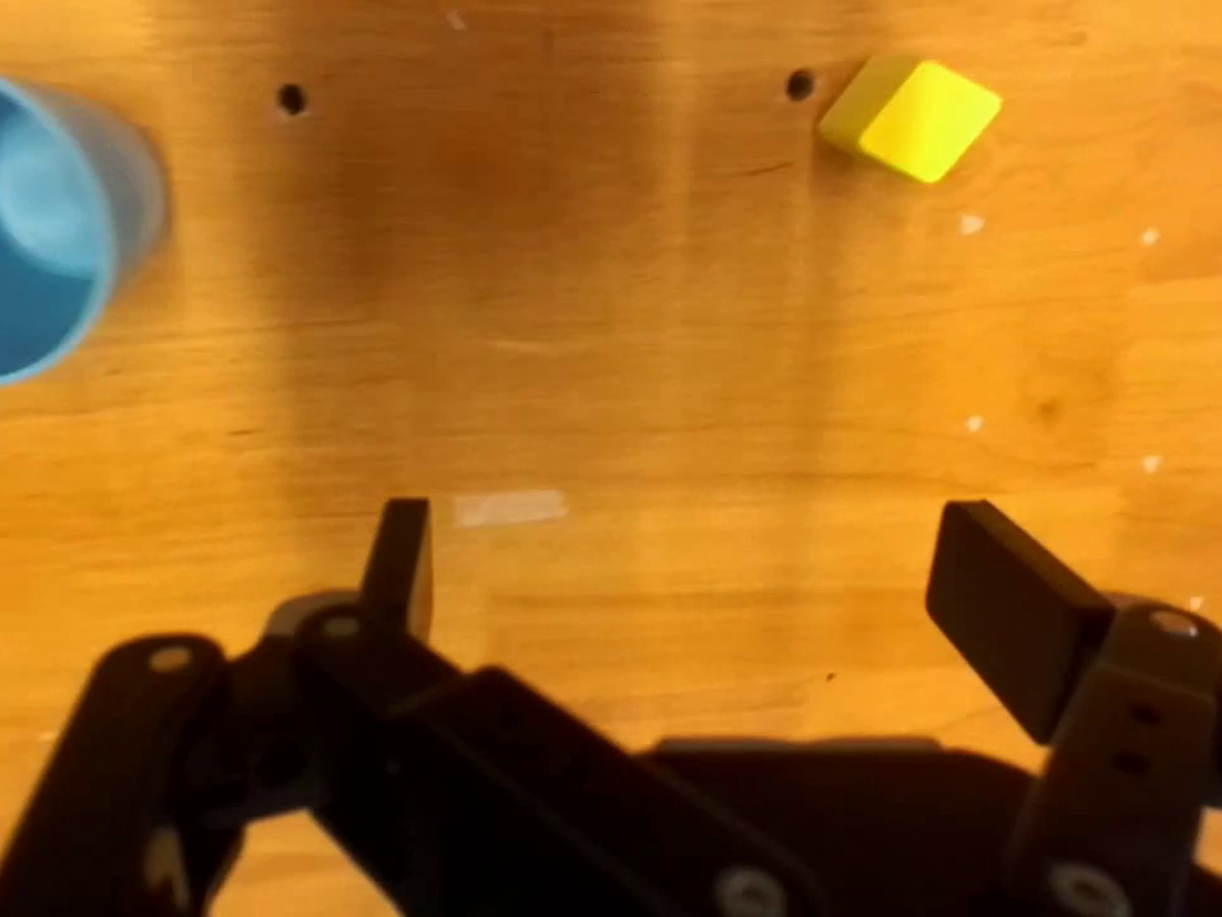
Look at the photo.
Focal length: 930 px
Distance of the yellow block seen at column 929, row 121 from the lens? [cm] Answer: ~26.7 cm
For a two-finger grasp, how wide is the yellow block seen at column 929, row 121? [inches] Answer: ~1.6 in
